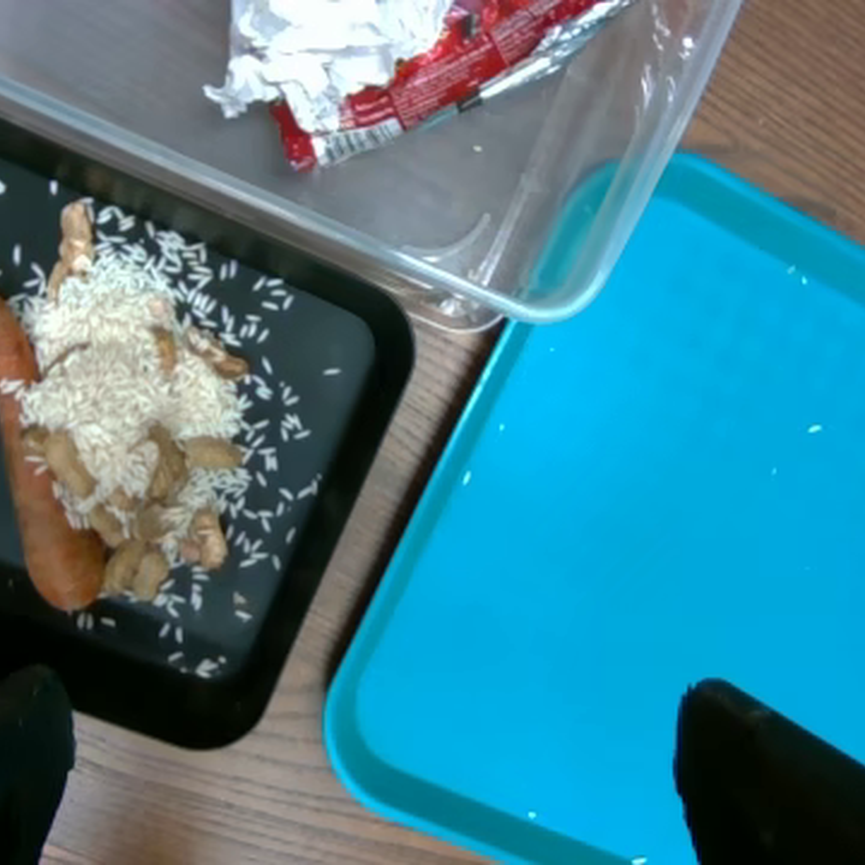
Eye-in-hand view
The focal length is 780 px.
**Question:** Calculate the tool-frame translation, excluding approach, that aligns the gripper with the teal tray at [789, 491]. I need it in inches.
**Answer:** Right by 7.3 in, then down by 4.1 in

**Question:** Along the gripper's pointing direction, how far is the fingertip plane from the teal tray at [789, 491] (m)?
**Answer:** 0.231 m

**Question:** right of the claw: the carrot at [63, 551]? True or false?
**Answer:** False

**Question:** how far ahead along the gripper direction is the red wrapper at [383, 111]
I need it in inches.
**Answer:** 9.3 in

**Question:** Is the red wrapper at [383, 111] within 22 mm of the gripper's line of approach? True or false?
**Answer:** False

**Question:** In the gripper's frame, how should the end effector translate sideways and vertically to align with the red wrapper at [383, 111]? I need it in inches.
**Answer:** Right by 0.1 in, then up by 2.1 in

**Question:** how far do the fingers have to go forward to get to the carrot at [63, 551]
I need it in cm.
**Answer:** 17.1 cm

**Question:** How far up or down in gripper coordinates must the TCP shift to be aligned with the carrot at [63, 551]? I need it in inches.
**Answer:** Down by 3.7 in

